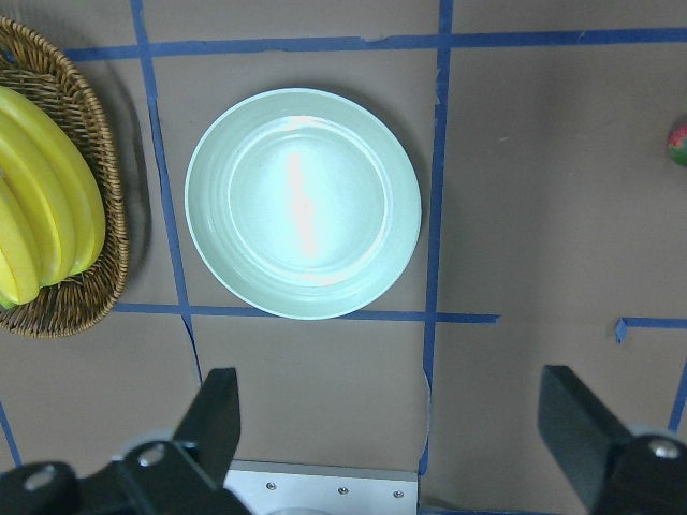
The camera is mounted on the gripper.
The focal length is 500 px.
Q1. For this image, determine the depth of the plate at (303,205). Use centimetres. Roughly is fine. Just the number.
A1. 43

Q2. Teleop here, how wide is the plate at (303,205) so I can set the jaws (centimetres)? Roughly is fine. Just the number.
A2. 20

